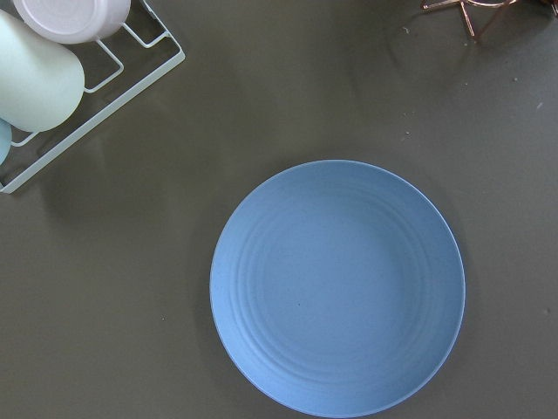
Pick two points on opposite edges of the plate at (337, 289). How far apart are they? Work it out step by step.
True span ≈ 22.9 cm
Opposite edges: (246, 197), (429, 381)
Span in the image = √((429 - 246)² + (381 - 197)²) = 260 px
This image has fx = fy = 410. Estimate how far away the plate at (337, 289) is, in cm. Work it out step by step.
Depth = focal length · true span / span in the image = 410 · 22.9 / 260 = 36.1 cm
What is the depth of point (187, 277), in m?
0.39
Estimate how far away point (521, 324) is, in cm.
37.7
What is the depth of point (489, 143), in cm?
39.5
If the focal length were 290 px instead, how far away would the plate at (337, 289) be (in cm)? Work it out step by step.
Depth = focal length · true span / span in the image = 290 · 22.9 / 260 = 25.5 cm
